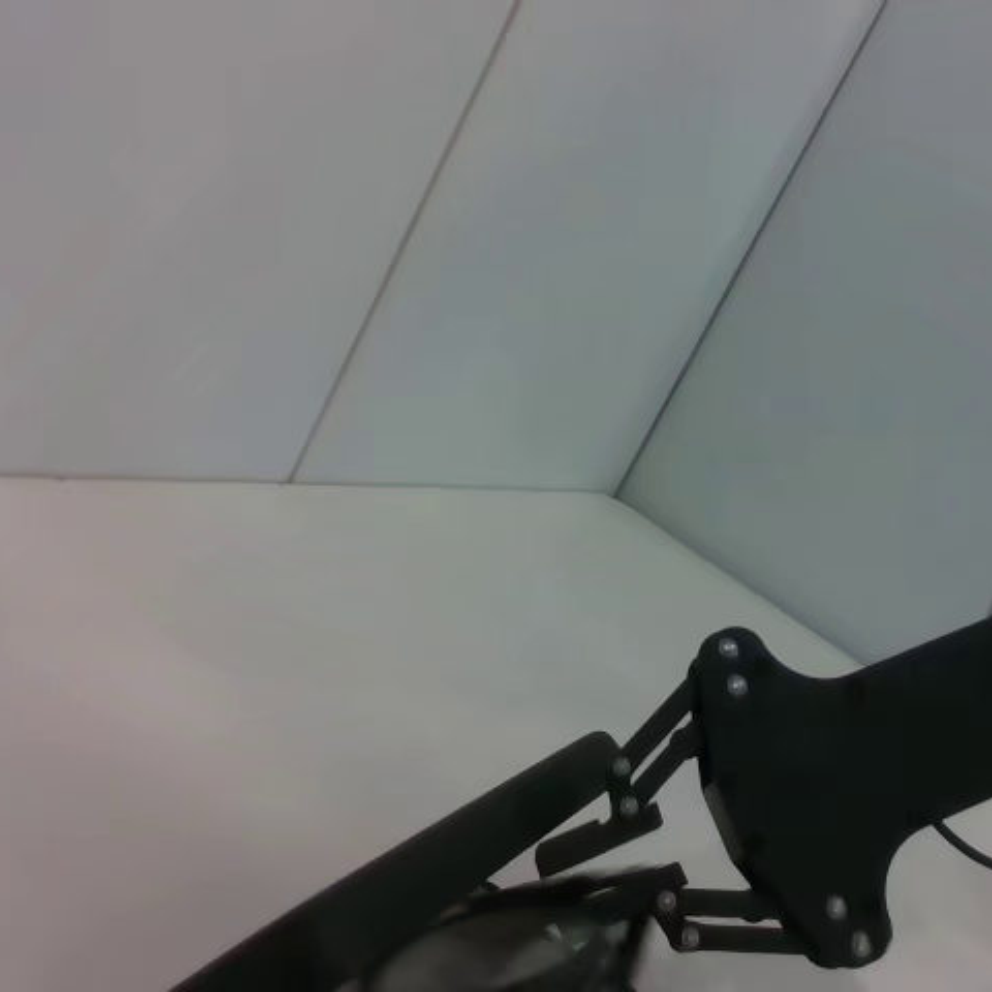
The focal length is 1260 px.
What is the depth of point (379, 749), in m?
0.471
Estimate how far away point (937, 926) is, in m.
0.578
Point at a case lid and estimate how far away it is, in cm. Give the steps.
Pixel: (391, 887)
Edges: (384, 854), (428, 922)
Size in the image = √((428 − 384)² + (922 − 854)²) = 81 px
Physical size ≈ 1.6 cm
Depth = focal length × physical size ÷ size in the image = 1260 × 1.6 ÷ 81 = 24.9 cm
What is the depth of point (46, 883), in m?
0.328
